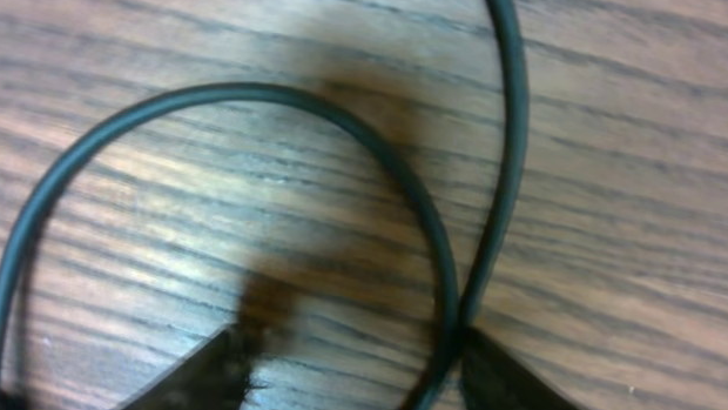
- Estimate the real-world distance between point (86, 133) and point (632, 281).
A: 5.1 centimetres
B: 3.1 centimetres
C: 8.3 centimetres
D: 13.6 centimetres
- D
- From point (195, 75), how far is point (445, 364)?
A: 18.0 centimetres
B: 9.3 centimetres
C: 34.9 centimetres
D: 4.8 centimetres
- B
- does point (614, 24) sit further than 4.5 centimetres away from the lens
A: Yes
B: No
- A
- What's the range from the camera to point (195, 75)?
A: 13.5 centimetres
B: 8.2 centimetres
- B
- Give me the range from the camera to point (688, 207).
A: 16.6 centimetres
B: 9.3 centimetres
- B
- please estimate depth for point (632, 281)
A: 16.0 centimetres
B: 5.9 centimetres
C: 9.7 centimetres
D: 3.6 centimetres
- C
